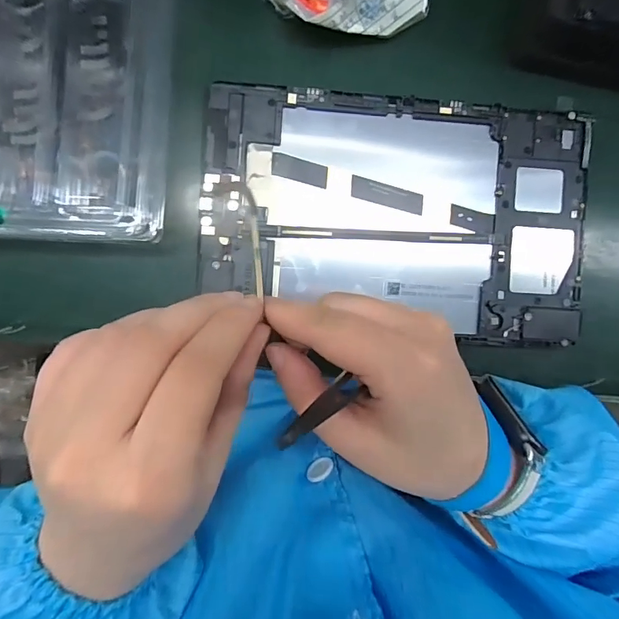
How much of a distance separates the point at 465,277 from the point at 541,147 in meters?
0.095

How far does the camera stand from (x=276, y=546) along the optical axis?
25.3 cm

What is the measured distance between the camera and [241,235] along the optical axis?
0.259m

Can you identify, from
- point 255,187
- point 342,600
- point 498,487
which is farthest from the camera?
point 255,187

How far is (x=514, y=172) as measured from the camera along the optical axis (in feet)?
0.870

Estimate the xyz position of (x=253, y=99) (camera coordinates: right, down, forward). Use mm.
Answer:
(-34, -127, 252)

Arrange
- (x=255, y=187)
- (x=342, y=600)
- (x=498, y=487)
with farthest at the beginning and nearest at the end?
(x=255, y=187) → (x=342, y=600) → (x=498, y=487)

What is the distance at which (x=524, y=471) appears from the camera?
0.660 ft

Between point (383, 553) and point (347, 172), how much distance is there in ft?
0.707

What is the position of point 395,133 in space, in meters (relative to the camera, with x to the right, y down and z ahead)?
(0.054, -0.111, 0.261)

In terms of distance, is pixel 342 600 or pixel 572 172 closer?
pixel 342 600

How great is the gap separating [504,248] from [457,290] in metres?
0.040

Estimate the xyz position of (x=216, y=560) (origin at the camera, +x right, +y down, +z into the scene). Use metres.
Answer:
(-0.049, 0.132, 0.242)

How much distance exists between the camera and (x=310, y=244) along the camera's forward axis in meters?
0.265

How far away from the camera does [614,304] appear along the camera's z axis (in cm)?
29.8

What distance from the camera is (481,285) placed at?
273mm

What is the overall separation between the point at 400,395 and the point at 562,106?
23.4 centimetres

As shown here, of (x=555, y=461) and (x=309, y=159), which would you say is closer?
(x=555, y=461)

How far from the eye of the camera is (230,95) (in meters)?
0.251

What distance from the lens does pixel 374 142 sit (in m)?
0.262

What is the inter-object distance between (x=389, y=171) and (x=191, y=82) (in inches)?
5.57

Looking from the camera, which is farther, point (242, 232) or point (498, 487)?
point (242, 232)

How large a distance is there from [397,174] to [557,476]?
185 mm
